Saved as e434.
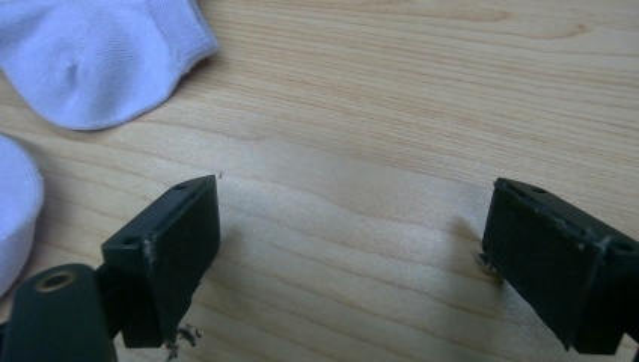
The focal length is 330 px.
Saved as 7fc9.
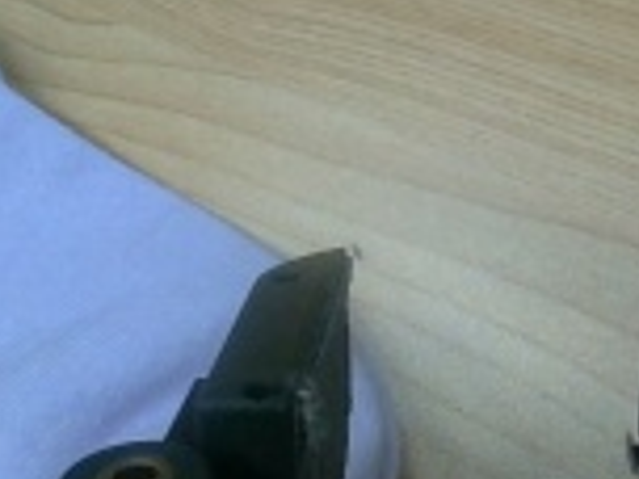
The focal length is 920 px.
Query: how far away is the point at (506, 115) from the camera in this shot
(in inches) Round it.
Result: 7 in.
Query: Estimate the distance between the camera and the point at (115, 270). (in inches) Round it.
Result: 7 in.
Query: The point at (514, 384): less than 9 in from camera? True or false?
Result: True.
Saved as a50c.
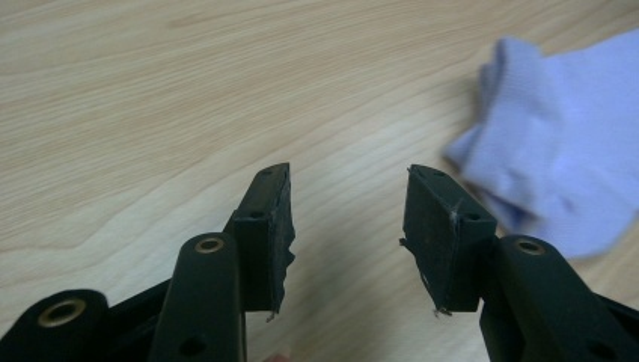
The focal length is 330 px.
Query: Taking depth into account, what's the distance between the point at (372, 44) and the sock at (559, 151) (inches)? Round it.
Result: 4 in.
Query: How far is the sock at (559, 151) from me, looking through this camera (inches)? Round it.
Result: 6 in.
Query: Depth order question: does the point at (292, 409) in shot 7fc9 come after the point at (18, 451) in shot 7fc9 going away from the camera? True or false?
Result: False.
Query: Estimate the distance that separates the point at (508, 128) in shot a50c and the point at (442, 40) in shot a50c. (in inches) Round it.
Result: 3 in.
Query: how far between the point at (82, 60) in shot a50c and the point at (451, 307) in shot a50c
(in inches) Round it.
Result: 8 in.
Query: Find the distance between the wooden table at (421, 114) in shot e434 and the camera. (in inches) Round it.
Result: 5 in.
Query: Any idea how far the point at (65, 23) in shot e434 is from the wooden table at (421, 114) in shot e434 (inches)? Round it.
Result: 5 in.
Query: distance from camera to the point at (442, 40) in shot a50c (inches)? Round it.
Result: 8 in.
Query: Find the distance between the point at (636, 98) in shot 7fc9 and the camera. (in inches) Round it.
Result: 6 in.
